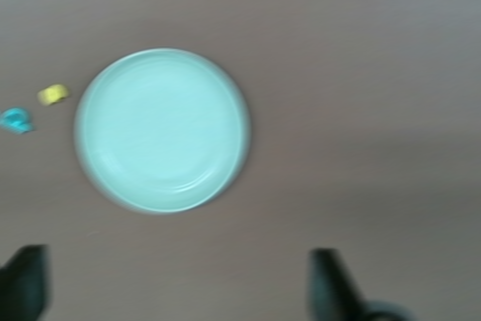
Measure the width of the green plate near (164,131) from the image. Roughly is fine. About 20 centimetres
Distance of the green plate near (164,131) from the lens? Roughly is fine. About 55 centimetres
